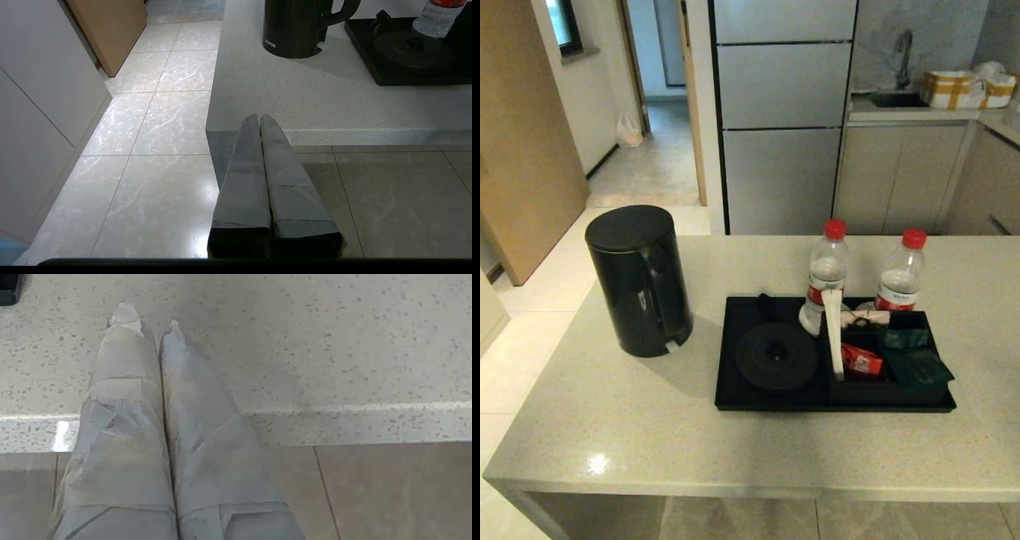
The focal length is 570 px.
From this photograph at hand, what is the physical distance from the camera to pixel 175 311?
0.386 metres

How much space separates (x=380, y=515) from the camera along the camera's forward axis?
4.558 feet

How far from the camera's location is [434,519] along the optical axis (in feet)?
4.605

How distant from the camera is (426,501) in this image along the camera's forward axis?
142.9cm

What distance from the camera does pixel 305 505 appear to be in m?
1.363

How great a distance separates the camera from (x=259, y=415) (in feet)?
1.141

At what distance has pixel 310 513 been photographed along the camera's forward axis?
1.350 m

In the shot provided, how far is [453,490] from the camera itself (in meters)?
1.462

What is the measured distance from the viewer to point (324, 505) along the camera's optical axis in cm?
136.0

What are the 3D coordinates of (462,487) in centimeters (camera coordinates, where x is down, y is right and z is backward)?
(18.2, 50.4, -146.9)
